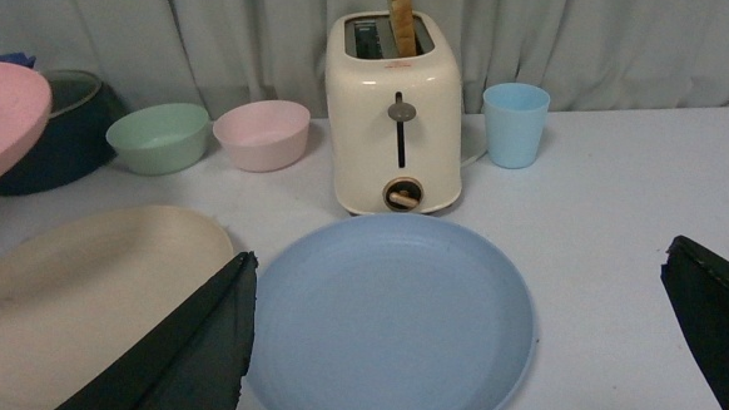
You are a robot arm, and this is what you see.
Question: How far must I translate sideways so my jaws align with the blue plate at 388,326?
Answer: Left by 1.8 cm.

Question: vertical offset of the blue plate at 388,326 from the tool axis in the gripper's frame?
Answer: Down by 25.8 cm.

Question: how far ahead along the gripper direction is the blue plate at 388,326
Answer: 19.7 cm.

